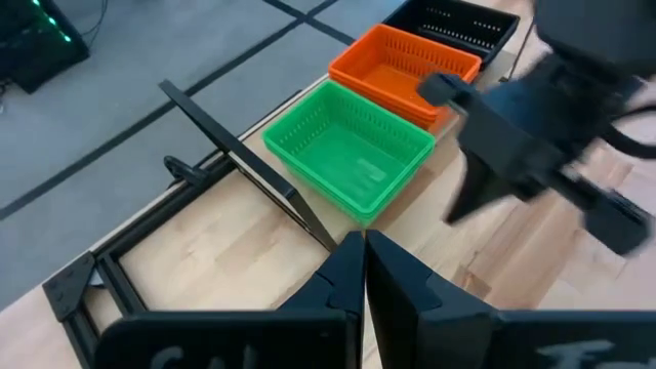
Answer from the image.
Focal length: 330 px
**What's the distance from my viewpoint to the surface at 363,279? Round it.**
Approx. 7 centimetres

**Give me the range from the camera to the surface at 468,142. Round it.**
Approx. 22 centimetres

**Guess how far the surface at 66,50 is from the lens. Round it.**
Approx. 231 centimetres

